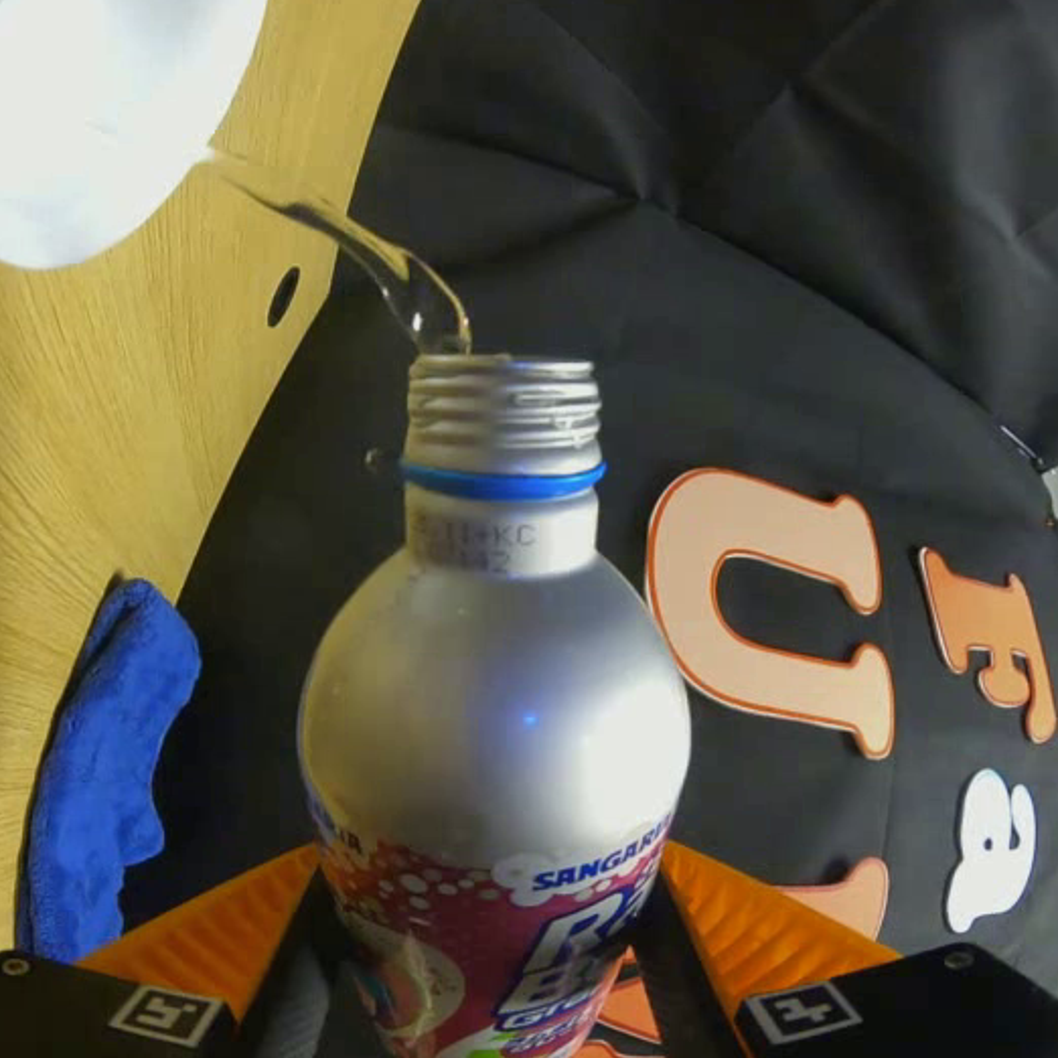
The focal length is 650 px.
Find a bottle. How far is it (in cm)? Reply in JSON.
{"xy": [497, 704], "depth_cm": 7.2}
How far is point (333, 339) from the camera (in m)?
0.583
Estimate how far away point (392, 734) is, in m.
0.073
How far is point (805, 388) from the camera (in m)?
0.714
